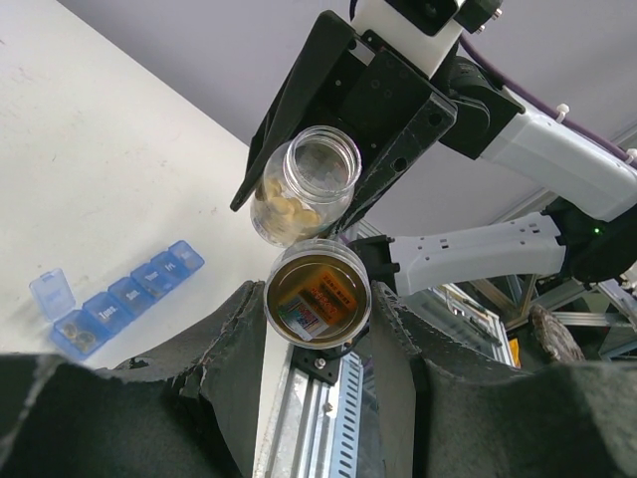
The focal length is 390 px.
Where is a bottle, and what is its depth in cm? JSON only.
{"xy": [304, 193], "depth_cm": 19.1}
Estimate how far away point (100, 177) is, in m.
0.459
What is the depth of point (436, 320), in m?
0.774
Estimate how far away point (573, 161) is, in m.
0.358
